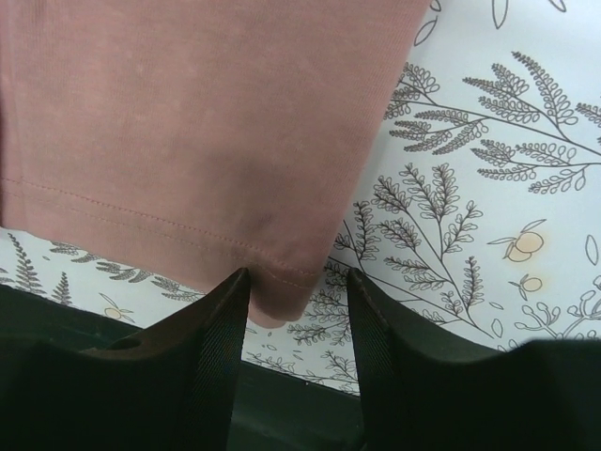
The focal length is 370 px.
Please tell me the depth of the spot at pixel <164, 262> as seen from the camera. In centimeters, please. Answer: 15.3 cm
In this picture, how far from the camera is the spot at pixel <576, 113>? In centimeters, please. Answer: 10.7 cm
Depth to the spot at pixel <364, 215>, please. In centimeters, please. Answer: 13.6 cm
